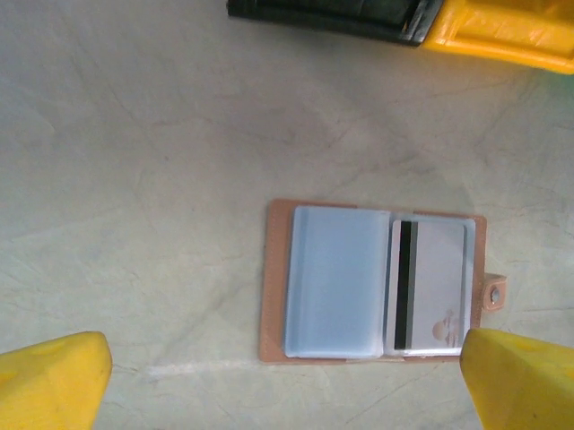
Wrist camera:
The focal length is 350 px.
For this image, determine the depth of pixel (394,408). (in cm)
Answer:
24.4 cm.
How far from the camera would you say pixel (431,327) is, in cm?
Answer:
23.8 cm.
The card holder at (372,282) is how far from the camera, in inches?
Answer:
8.9 in.
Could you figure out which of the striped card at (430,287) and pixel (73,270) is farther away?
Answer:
The striped card at (430,287).
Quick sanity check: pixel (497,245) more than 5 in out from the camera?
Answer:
Yes.
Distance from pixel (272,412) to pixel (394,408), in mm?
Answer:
86 mm.
